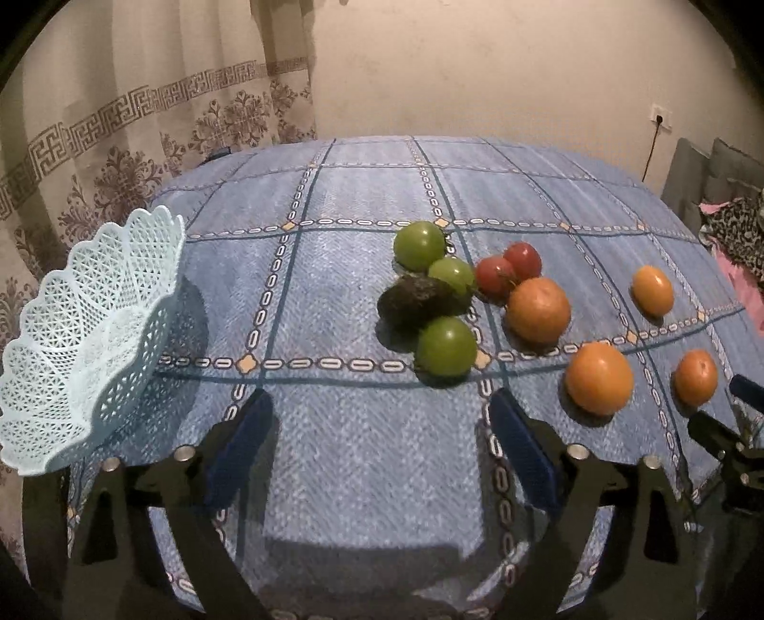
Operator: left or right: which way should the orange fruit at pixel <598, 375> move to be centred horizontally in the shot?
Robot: Left.
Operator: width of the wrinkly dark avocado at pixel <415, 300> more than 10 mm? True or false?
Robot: True.
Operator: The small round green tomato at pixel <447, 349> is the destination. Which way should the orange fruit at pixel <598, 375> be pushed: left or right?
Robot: Left.
